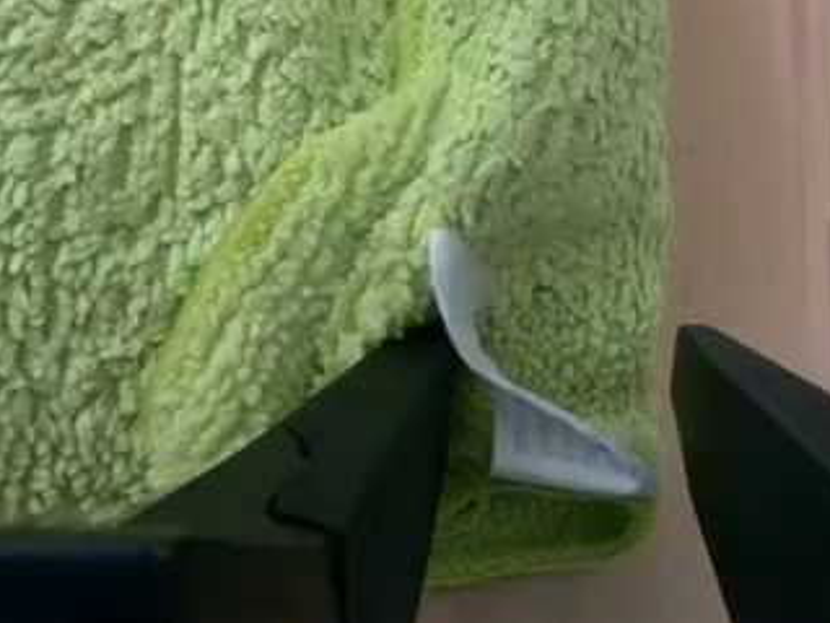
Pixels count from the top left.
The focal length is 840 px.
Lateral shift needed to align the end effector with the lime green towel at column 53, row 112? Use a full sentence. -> The lateral offset of the lime green towel at column 53, row 112 from the gripper fingertips is 6.4 centimeters to the left.
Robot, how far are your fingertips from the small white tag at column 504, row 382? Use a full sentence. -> The straight-line distance between the gripper tips and the small white tag at column 504, row 382 is 1.5 centimeters.
